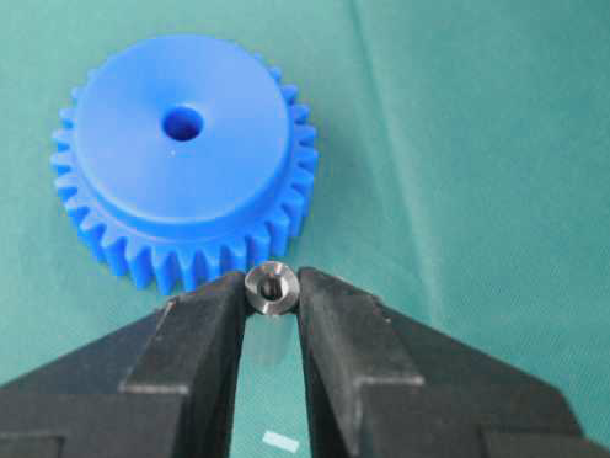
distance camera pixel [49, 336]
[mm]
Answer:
268
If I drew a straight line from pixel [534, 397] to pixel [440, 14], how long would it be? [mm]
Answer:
255
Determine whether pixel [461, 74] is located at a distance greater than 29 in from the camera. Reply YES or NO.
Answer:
NO
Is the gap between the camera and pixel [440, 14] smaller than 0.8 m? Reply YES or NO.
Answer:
YES
